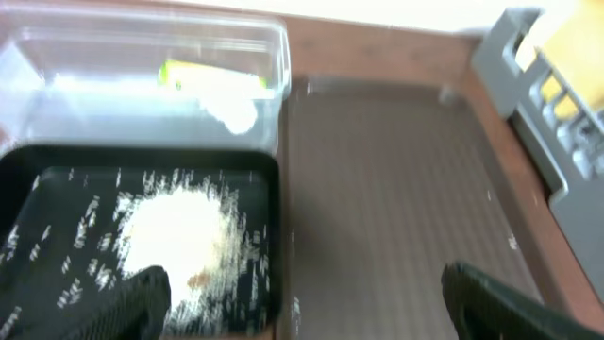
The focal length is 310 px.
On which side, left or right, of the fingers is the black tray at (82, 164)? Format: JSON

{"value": "left"}

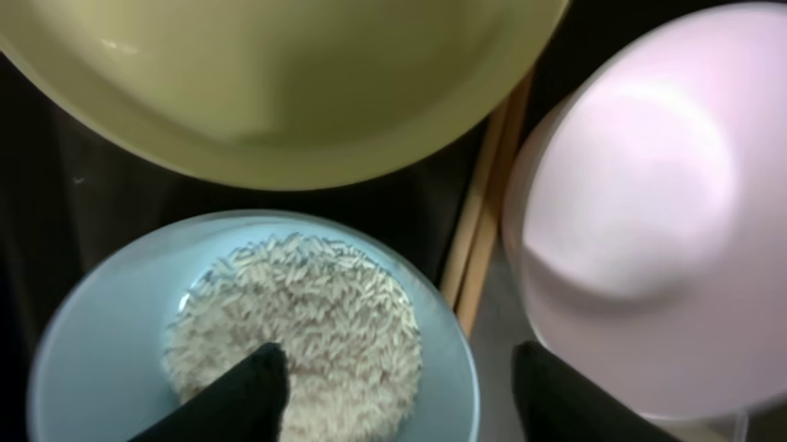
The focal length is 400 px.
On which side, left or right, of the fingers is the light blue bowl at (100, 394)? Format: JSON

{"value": "left"}

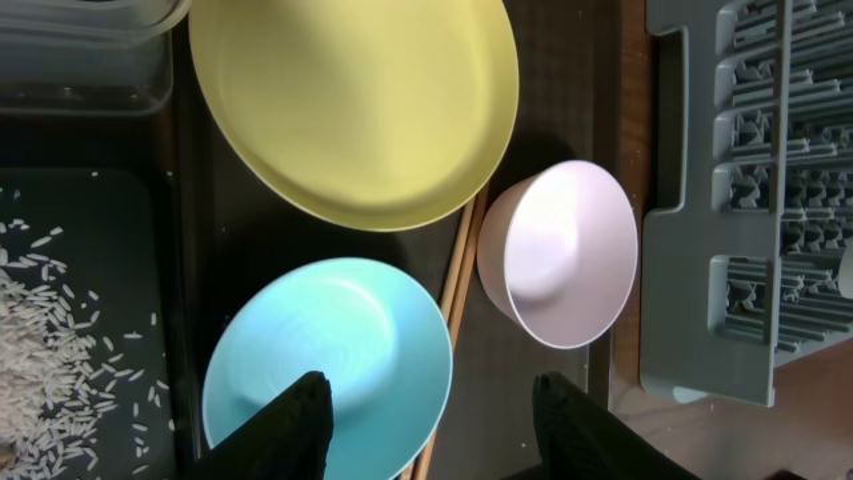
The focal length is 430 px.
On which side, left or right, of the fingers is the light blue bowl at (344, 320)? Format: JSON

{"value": "left"}

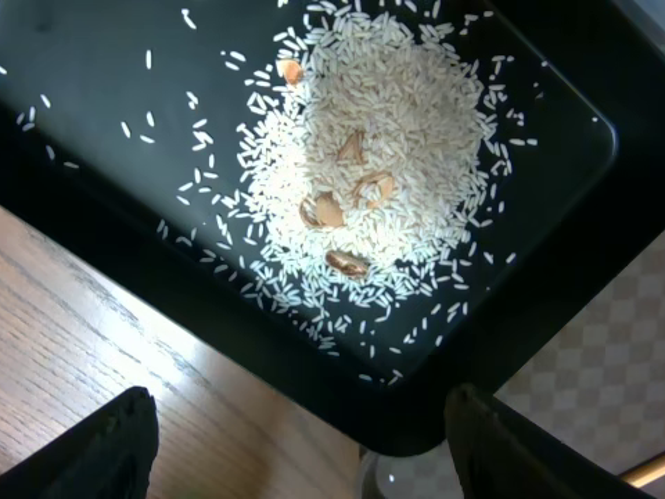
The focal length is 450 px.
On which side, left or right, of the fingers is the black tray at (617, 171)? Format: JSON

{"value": "right"}

